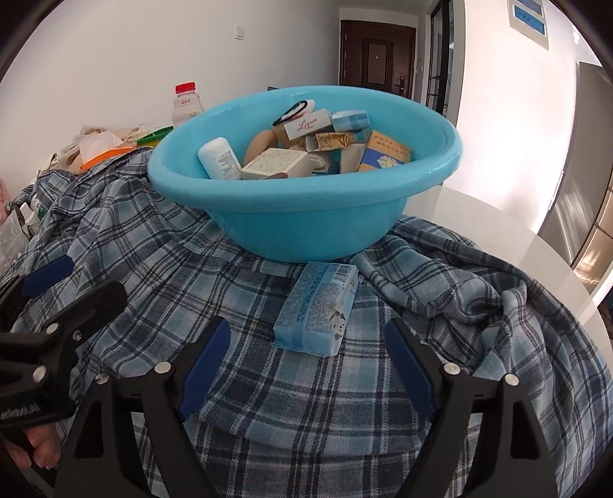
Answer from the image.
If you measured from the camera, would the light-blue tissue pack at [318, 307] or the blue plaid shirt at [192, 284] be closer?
the light-blue tissue pack
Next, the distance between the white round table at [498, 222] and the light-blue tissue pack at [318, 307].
~38.0 centimeters
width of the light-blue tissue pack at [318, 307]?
~4.5 centimeters
